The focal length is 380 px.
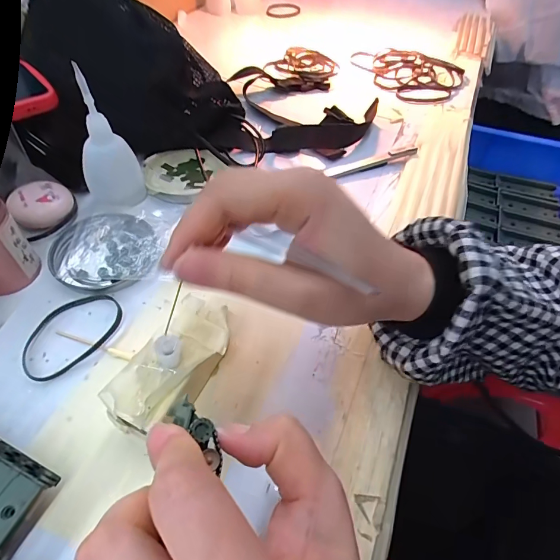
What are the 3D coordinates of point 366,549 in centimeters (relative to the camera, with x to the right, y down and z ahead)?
(4.4, 13.8, 19.6)

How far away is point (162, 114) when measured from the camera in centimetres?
36.1

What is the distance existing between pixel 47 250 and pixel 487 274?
1.021 ft

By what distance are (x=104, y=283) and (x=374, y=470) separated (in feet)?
0.73

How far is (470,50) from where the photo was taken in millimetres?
613

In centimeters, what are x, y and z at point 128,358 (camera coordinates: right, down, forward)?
(-10.1, 5.2, 25.3)

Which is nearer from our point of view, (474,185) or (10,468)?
(10,468)

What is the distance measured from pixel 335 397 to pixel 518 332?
115mm

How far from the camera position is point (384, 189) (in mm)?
382

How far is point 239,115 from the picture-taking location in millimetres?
399

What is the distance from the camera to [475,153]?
655 mm

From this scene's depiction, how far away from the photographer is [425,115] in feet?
1.55

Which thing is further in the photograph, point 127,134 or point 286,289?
point 127,134

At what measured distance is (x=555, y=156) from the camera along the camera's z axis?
2.089ft

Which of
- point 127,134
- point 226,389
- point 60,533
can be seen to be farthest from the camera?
point 127,134

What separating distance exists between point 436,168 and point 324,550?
1.230 ft

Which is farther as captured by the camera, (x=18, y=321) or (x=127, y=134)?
(x=127, y=134)

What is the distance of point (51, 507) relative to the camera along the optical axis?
0.660 feet

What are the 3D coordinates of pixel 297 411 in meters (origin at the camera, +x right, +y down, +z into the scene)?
(0.011, 0.082, 0.239)

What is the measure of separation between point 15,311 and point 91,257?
6.4 centimetres

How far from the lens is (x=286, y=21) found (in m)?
0.70

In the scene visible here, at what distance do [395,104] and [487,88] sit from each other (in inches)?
23.74

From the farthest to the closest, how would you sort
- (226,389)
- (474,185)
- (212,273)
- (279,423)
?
1. (474,185)
2. (226,389)
3. (212,273)
4. (279,423)
